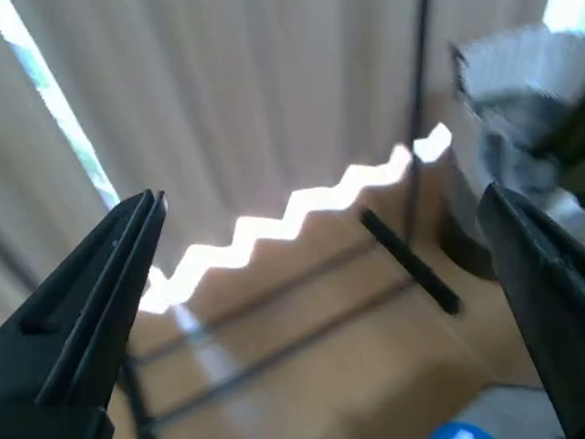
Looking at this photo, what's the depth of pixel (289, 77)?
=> About 99 cm from the camera.
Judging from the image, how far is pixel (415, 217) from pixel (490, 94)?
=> approx 37 cm
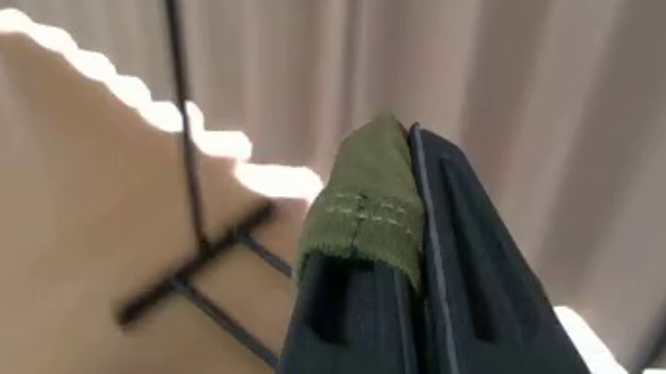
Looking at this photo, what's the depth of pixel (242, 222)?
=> About 123 cm from the camera.
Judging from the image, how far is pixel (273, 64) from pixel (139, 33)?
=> approx 36 cm
